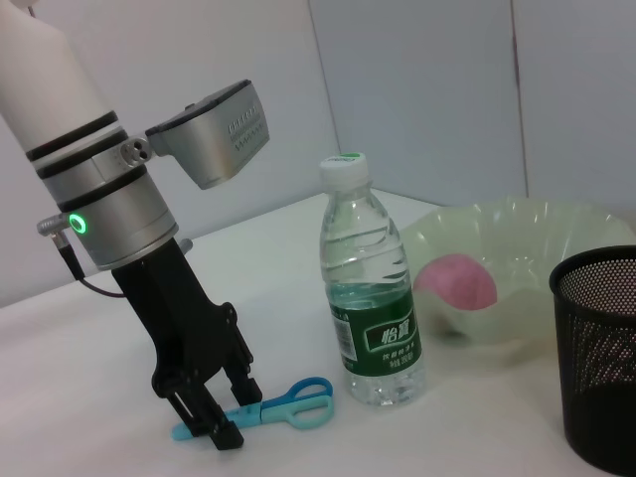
<question>Find the depth of the spot at pixel (6, 281).
Options: 0.451 m | 0.786 m</question>
<answer>0.786 m</answer>
<question>Find the depth of the spot at pixel (602, 126).
Options: 0.991 m | 0.535 m | 1.835 m</question>
<answer>0.535 m</answer>
<question>Find the depth of the spot at pixel (193, 202).
Options: 0.886 m | 0.238 m | 1.709 m | 0.459 m</question>
<answer>0.886 m</answer>
<question>Find the depth of the spot at pixel (456, 148).
Options: 1.125 m | 1.753 m | 0.722 m</question>
<answer>0.722 m</answer>
<question>Find the depth of the spot at pixel (406, 211).
Options: 1.143 m | 0.808 m | 0.572 m</question>
<answer>0.808 m</answer>
<question>Find the depth of the spot at pixel (255, 221).
Options: 7.833 m | 3.827 m | 1.869 m | 0.913 m</question>
<answer>0.913 m</answer>
<question>What distance is there between the spot at pixel (6, 281) and the spot at pixel (255, 221)?
Options: 0.233 m | 0.502 m | 0.342 m | 0.159 m</question>
<answer>0.342 m</answer>
<question>Compute the depth of the spot at pixel (93, 144) in camera coordinates.
Options: 0.697 m | 0.161 m | 0.335 m</question>
<answer>0.335 m</answer>
